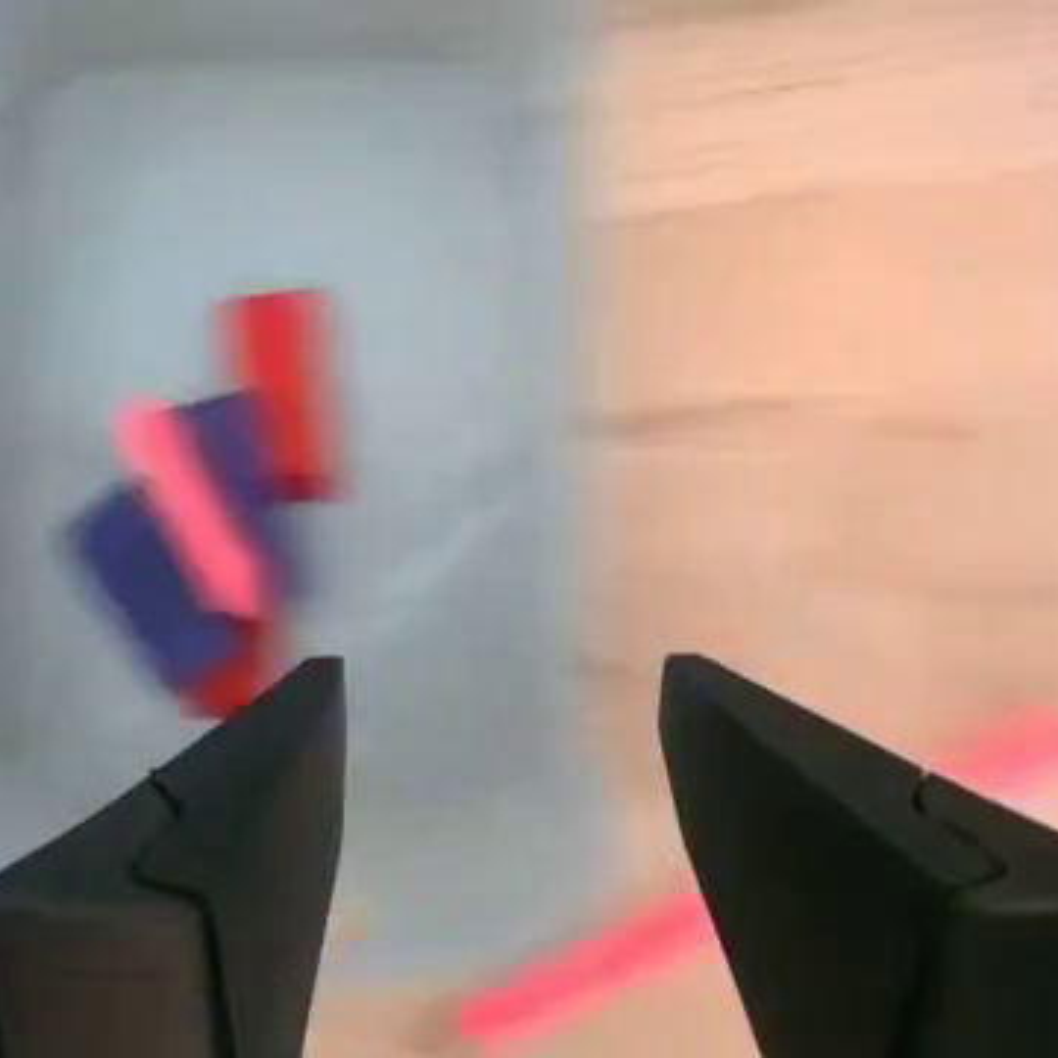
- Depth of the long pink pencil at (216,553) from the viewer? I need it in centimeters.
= 20.9
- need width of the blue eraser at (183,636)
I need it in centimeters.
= 1.8
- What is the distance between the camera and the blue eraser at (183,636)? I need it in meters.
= 0.215
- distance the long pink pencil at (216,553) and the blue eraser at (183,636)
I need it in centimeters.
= 2.1
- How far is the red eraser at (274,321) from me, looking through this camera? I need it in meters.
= 0.223
